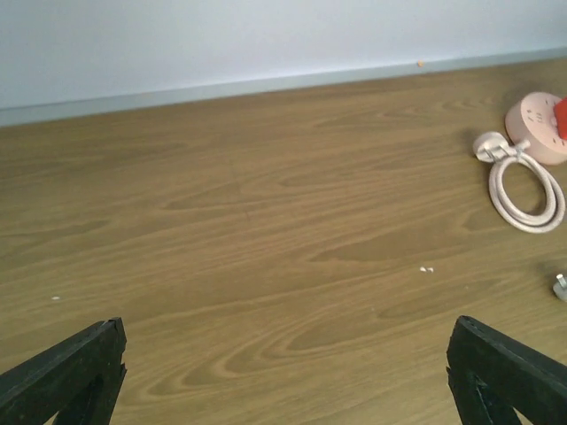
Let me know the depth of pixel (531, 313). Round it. ~38 cm
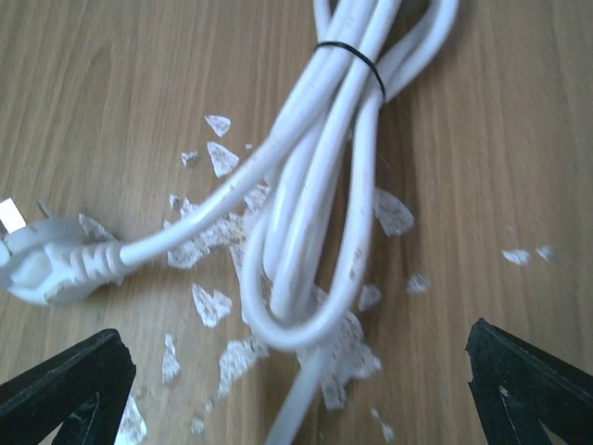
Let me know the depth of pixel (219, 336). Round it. ~14 cm
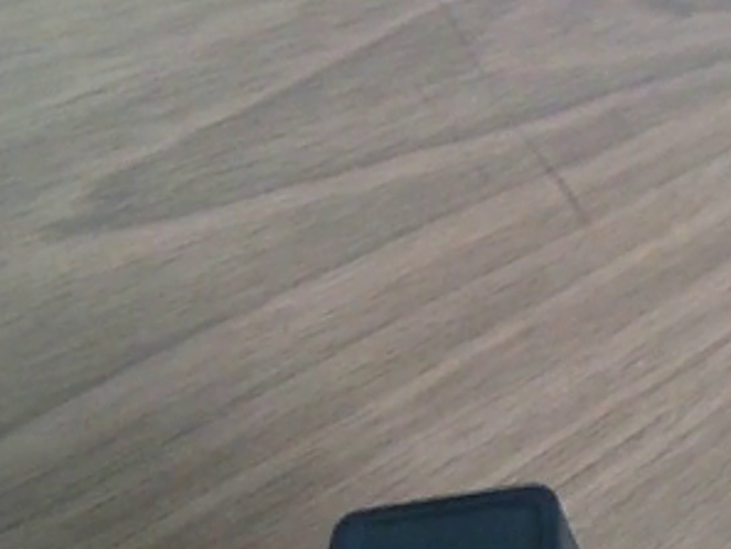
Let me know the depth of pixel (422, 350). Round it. ~16 cm
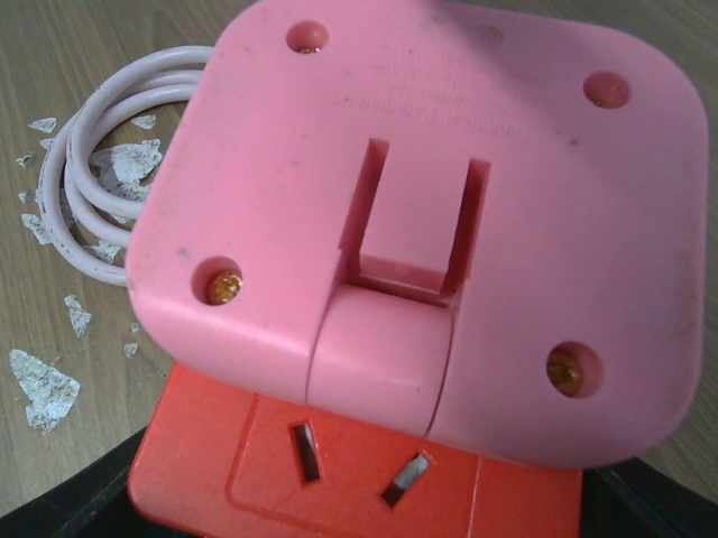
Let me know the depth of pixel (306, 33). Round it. ~6 cm
